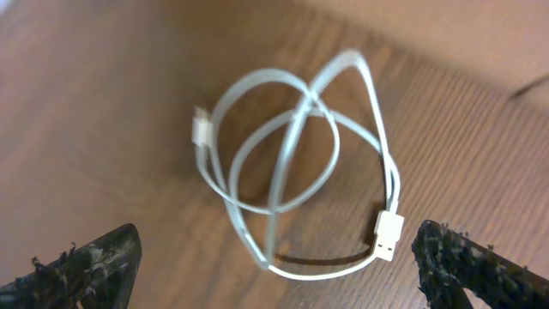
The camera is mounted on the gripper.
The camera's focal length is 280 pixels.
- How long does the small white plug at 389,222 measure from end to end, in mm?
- 29 millimetres
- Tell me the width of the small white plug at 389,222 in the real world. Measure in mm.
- 15 millimetres
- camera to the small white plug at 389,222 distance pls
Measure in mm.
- 176 millimetres
